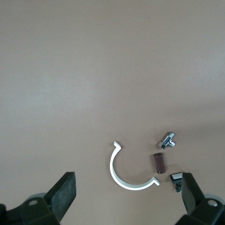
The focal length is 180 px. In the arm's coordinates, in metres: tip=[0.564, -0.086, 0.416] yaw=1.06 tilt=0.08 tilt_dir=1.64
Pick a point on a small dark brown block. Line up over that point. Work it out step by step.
Small dark brown block: at (159, 163)
Going straight down, the gripper lands at: (128, 128)
Error right in the image ≈ 0.093 m
Error up in the image ≈ -0.113 m
Image right, in the arm's axes = (cos(yaw), sin(yaw)) = (cos(1.06), sin(1.06)) = (0.489, 0.872)
Image up, in the arm's axes = (-sin(yaw), cos(yaw)) = (-0.872, 0.489)
Move = error right * image right + error up * image up = 0.093 * (0.489, 0.872) + (-0.113) * (-0.872, 0.489) = (0.144, 0.026) m
New position = tip + move = (0.564, -0.086) + (0.144, 0.026) = (0.708, -0.060) m
Distance to move = sqrt(0.144^2 + 0.026^2) = 0.146 m
Lined up before moving (within 0.02 m)? 0.146 >= 0.02, so no
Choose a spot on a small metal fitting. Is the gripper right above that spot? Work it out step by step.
Small metal fitting: at (168, 140)
Going straight down, the gripper lands at: (128, 128)
Error right in the image ≈ 0.123 m
Error up in the image ≈ -0.042 m
Image right, in the arm's axes = (cos(yaw), sin(yaw)) = (cos(1.06), sin(1.06)) = (0.489, 0.872)
Image up, in the arm's axes = (-sin(yaw), cos(yaw)) = (-0.872, 0.489)
Move = error right * image right + error up * image up = 0.123 * (0.489, 0.872) + (-0.042) * (-0.872, 0.489) = (0.097, 0.087) m
New position = tip + move = (0.564, -0.086) + (0.097, 0.087) = (0.661, 0.001) m
Distance to move = sqrt(0.097^2 + 0.087^2) = 0.130 m
Lined up (within 0.02 m)? 0.130 >= 0.02, so no
